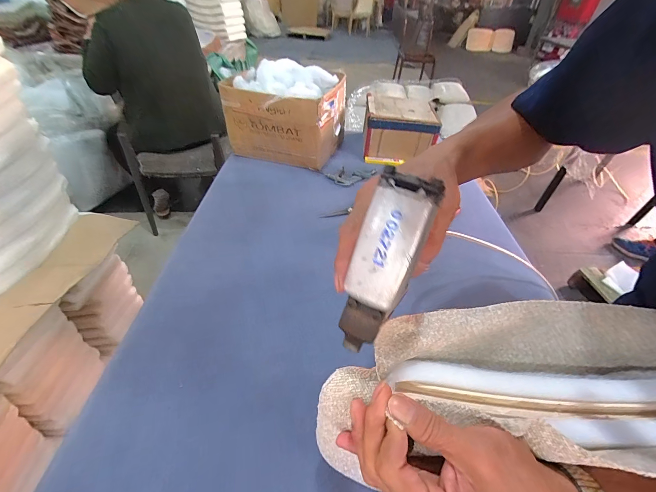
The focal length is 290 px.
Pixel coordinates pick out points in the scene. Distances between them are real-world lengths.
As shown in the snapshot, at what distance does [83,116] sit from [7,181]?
53.13 inches

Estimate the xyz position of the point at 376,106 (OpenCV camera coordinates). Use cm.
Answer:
(14.9, -42.3, 87.5)

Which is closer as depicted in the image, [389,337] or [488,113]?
[389,337]

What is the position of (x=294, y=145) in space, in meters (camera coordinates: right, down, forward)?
(-0.095, -0.283, 0.811)

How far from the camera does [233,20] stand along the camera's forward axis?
2214mm

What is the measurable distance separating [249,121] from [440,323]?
2.472 ft

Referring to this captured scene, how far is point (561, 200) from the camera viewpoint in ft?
7.001

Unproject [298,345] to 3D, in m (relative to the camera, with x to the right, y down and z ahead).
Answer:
(-0.049, 0.169, 0.489)

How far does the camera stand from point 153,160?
1465 mm

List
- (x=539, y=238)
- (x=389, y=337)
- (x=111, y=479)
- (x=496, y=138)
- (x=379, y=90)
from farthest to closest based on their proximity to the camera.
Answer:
(x=379, y=90), (x=539, y=238), (x=111, y=479), (x=496, y=138), (x=389, y=337)

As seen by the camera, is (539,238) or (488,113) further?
(539,238)

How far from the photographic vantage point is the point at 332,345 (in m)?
0.484

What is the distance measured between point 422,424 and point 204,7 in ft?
9.382

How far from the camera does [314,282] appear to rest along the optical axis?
0.575m

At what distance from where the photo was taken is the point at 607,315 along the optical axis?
0.272 metres

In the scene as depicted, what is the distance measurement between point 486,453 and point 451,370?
0.065 meters

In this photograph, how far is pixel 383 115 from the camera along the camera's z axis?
862 millimetres

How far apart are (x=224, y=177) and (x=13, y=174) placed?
451 millimetres

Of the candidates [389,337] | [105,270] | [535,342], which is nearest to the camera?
[389,337]

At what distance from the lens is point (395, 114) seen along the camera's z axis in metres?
0.876

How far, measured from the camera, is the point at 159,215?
184.0 cm

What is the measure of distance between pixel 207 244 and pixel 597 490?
671mm

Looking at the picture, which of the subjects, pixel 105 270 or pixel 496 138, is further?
pixel 105 270
